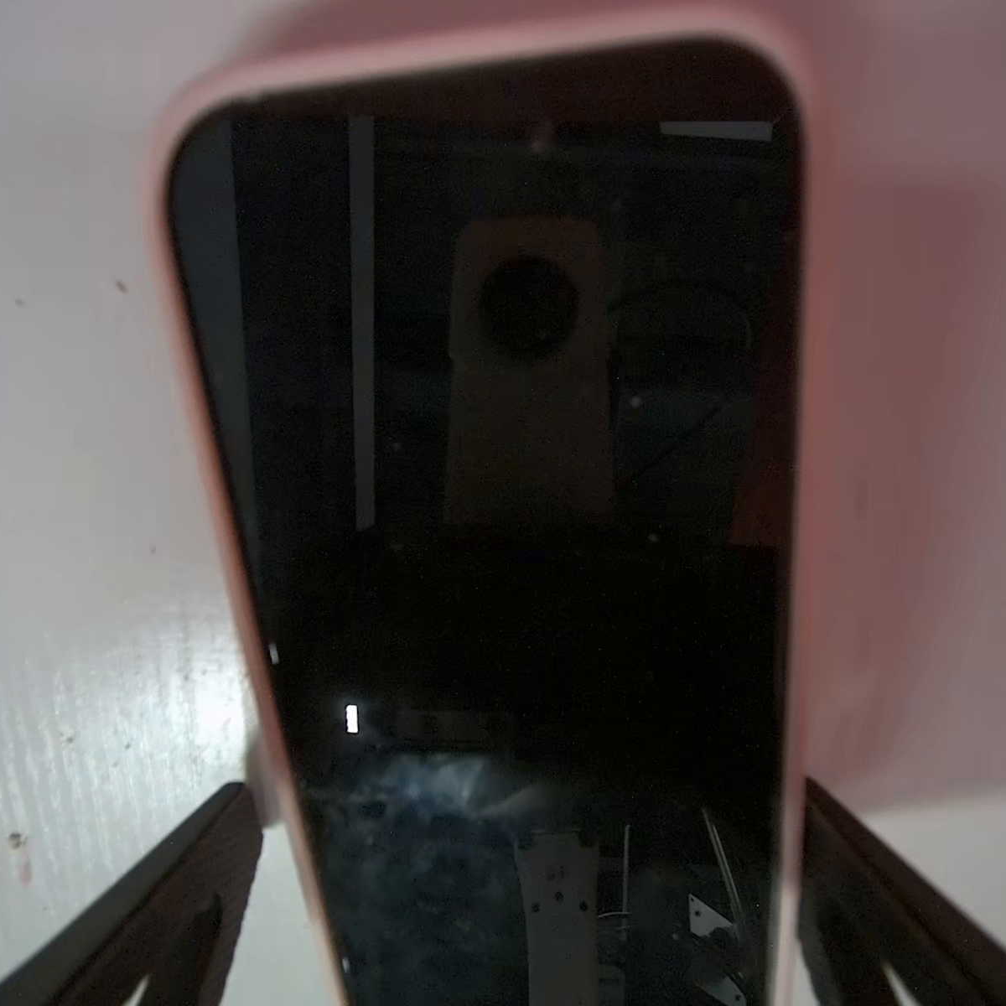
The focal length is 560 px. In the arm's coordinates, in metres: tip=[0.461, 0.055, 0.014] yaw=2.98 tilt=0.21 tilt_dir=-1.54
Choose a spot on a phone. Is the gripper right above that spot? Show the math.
Phone: at (459, 186)
Spot straight below the gripper: (511, 816)
Error right in the image ≈ -0.006 m
Error up in the image ≈ 0.089 m
Image right, in the arm's axes = (cos(yaw), sin(yaw)) = (cos(2.98), sin(2.98)) = (-0.987, 0.161)
Image up, in the arm's axes = (-sin(yaw), cos(yaw)) = (-0.161, -0.987)
Move = error right × image right + error up × image up = -0.006 × (-0.987, 0.161) + 0.089 × (-0.161, -0.987) = (-0.008, -0.089) m
Goal = tip + move = (0.461, 0.055) + (-0.008, -0.089) = (0.453, -0.034) m
Distance to move = √((-0.008)² + (-0.089)²) = 0.089 m
Lined up (within 0.02 m)? 0.089 ≥ 0.02, so no
